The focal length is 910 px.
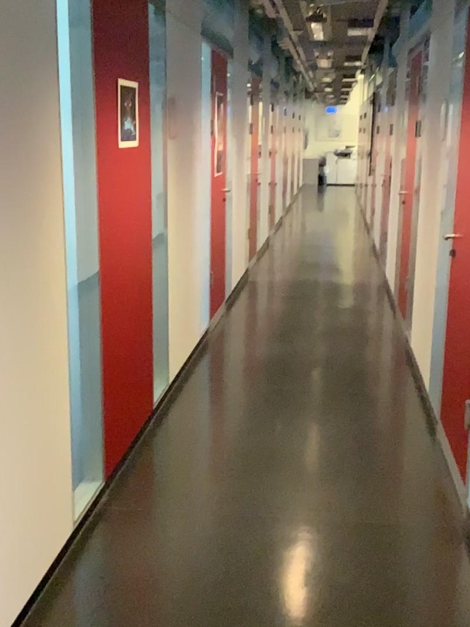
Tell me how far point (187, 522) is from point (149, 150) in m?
1.82

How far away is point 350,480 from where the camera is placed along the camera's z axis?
4.13 m

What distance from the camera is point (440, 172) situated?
4.55m

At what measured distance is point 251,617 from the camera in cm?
294

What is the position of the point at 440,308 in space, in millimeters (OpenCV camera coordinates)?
(1020, -23, 4527)

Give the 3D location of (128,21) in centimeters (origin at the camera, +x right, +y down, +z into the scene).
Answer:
(-48, -131, 414)

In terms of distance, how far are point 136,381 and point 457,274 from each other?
163cm

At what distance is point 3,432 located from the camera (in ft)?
8.60

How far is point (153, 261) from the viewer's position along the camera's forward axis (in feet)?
15.3

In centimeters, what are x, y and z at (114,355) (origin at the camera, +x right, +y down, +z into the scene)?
(-55, 19, 414)

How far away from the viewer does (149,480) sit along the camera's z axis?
13.6ft

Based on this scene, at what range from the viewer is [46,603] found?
300 centimetres

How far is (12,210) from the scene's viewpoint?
8.63ft

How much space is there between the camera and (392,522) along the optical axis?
3660 millimetres
